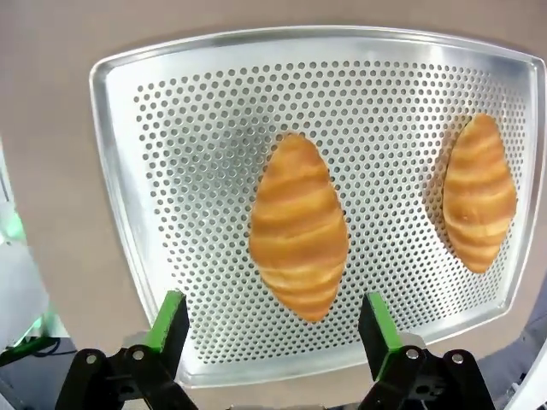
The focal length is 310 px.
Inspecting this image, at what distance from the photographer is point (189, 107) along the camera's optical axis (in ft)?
0.656

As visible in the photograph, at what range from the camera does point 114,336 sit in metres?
0.262

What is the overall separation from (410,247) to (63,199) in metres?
0.300

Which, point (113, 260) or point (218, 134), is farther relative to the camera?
point (113, 260)

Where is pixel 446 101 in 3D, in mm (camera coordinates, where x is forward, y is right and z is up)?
(216, 141, 90)

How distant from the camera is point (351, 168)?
0.228 metres

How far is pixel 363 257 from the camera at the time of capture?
0.256 metres

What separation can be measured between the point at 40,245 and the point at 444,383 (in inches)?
11.96

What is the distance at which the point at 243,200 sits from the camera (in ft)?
0.752

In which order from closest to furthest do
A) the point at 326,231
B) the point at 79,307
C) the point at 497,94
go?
the point at 326,231, the point at 497,94, the point at 79,307

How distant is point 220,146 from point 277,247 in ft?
0.266

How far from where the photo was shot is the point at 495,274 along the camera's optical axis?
0.942 ft

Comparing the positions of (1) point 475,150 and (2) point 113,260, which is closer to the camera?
(1) point 475,150

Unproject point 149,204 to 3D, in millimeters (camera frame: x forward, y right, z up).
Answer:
(220, -95, 4)

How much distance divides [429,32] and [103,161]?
259 mm

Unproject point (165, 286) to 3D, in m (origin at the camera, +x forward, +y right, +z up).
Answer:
(0.245, -0.092, -0.064)

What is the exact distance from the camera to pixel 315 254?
194 millimetres

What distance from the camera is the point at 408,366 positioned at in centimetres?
8.2

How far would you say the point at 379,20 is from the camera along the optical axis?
0.191m

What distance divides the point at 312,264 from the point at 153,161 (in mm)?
132

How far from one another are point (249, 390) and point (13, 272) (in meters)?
0.351

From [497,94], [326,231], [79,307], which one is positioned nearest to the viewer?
[326,231]
